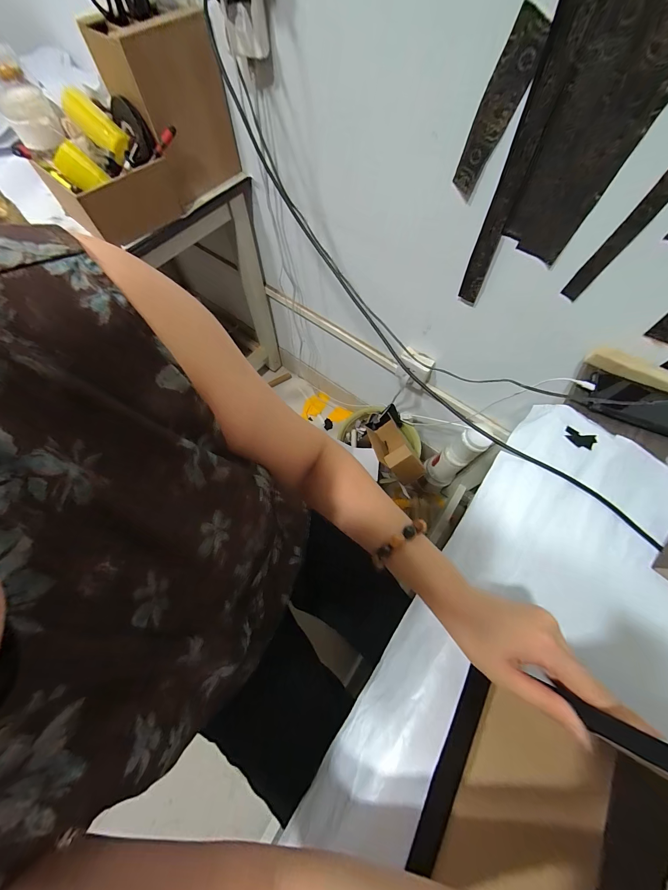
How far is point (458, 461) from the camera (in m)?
0.88
